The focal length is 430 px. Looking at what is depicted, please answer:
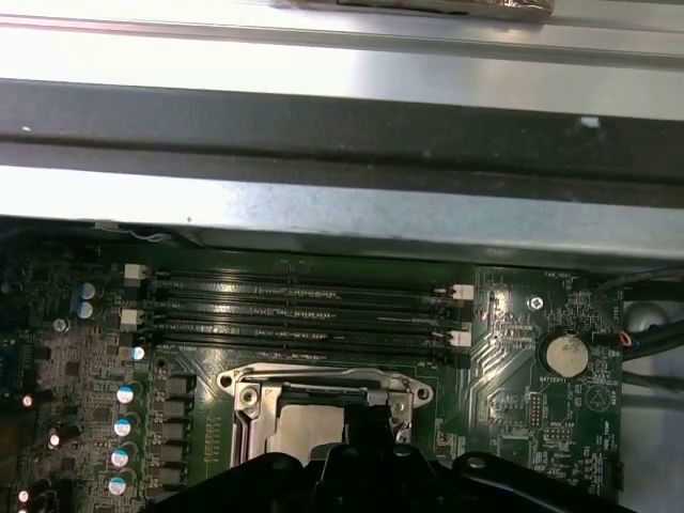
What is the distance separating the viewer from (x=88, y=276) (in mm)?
205

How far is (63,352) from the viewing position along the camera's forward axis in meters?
0.20

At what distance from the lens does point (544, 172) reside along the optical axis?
5.7 centimetres

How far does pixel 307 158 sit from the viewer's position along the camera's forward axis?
57mm

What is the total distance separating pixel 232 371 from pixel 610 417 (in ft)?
0.60

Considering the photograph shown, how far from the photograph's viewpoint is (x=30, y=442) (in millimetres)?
199

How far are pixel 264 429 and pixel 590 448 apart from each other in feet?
0.51

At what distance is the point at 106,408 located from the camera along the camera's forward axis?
0.658 ft

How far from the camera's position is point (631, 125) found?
0.06m

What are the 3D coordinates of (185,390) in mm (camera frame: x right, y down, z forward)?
(-71, 60, 195)

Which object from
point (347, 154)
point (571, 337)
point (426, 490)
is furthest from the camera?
point (571, 337)

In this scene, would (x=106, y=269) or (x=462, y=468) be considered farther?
(x=106, y=269)

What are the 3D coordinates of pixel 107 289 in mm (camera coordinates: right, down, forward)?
(-112, 13, 204)

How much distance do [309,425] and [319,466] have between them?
0.08 metres

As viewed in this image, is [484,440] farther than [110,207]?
Yes

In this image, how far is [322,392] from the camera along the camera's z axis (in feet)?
0.65

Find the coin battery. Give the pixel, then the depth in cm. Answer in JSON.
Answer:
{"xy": [564, 355], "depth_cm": 19.7}

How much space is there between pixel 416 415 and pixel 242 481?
0.393 ft
